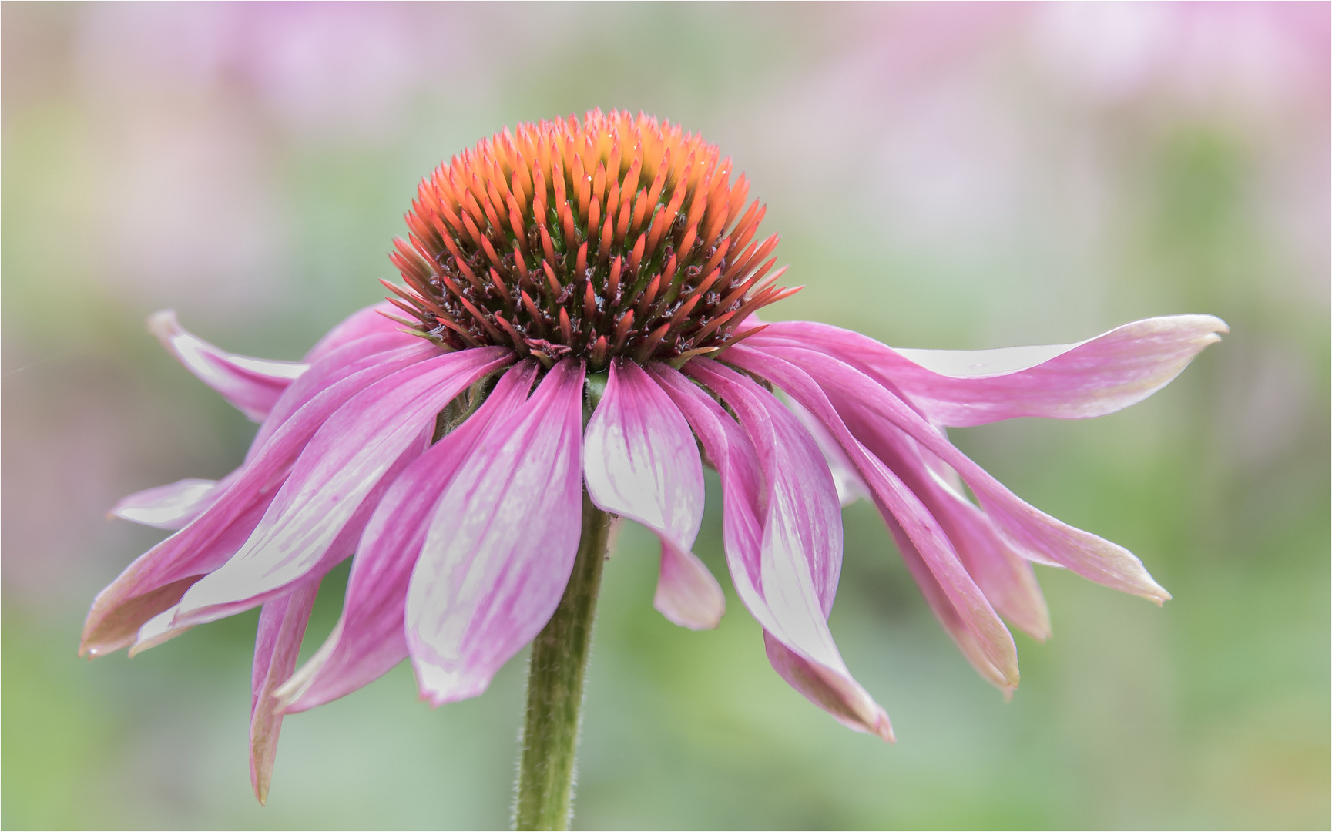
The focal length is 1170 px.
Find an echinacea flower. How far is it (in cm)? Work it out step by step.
Pixel: (617, 422)
Edge pixels: (113, 510), (1224, 327)
Size in the image = √((1224 - 113)² + (510 - 327)²) = 1126 px
Actual size ≈ 9.1 cm
Distance from the camera = focal length × actual size / size in the image = 1170 × 9.1 / 1126 = 9.5 cm
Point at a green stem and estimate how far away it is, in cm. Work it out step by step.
Pixel: (560, 686)
Edge pixels: (533, 826), (586, 494)
Size in the image = √((586 - 533)² + (826 - 494)²) = 336 px
Actual size ≈ 2.7 cm
Distance from the camera = focal length × actual size / size in the image = 1170 × 2.7 / 336 = 9.4 cm
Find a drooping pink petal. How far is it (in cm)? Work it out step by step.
Pixel: (1021, 367)
Edge pixels: (753, 343), (1216, 340)
Size in the image = √((1216 - 753)² + (343 - 340)²) = 463 px
Actual size ≈ 4.0 cm
Distance from the camera = focal length × actual size / size in the image = 1170 × 4.0 / 463 = 10.1 cm
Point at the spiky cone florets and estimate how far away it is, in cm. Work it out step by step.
Pixel: (585, 246)
Edge pixels: (397, 246), (776, 239)
Size in the image = √((776 - 397)² + (246 - 239)²) = 379 px
Actual size ≈ 3.3 cm
Distance from the camera = focal length × actual size / size in the image = 1170 × 3.3 / 379 = 10.2 cm
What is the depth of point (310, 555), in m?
0.082
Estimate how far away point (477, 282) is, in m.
0.100
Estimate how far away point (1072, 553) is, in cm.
9.2
